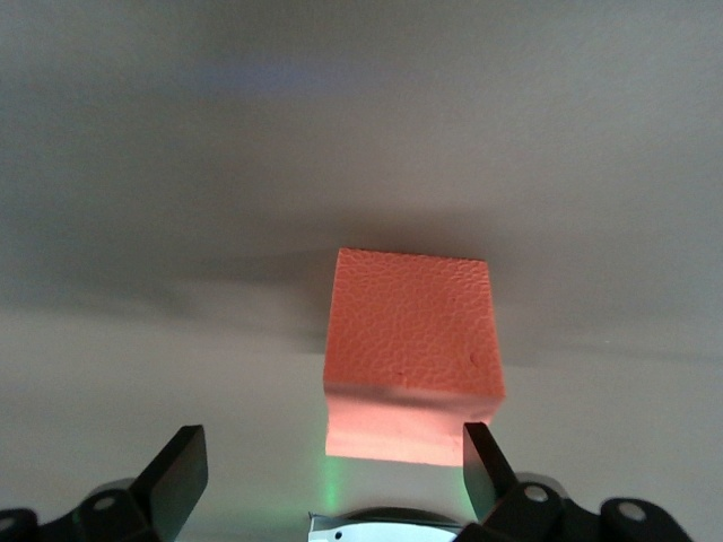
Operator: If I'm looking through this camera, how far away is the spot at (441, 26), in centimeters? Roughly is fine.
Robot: 12 centimeters
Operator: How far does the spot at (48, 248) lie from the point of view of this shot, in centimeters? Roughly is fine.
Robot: 19 centimeters
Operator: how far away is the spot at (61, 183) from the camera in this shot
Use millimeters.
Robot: 164 millimeters
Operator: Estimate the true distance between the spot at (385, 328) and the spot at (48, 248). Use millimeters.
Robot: 155 millimeters
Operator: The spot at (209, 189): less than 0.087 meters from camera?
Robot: No
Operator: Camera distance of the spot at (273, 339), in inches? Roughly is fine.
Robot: 9 inches
